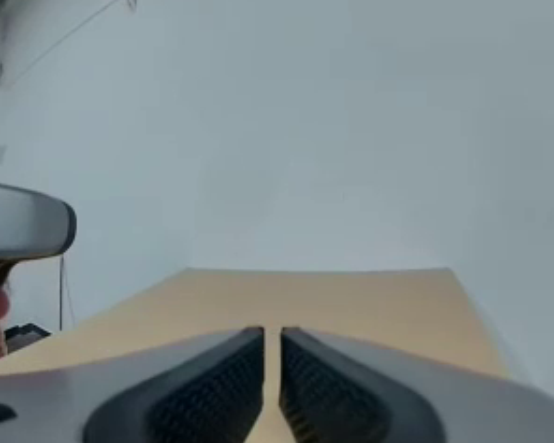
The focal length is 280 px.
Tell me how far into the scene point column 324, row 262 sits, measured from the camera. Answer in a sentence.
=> That's 94.9 centimetres.
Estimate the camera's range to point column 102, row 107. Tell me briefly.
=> Around 111.7 centimetres.
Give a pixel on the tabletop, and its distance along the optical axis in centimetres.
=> column 296, row 292, 82.4 centimetres
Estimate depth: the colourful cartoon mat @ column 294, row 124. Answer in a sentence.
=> I don't see the colourful cartoon mat anywhere in the frame.
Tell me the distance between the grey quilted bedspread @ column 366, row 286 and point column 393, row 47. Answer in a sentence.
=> I can't see the grey quilted bedspread here.
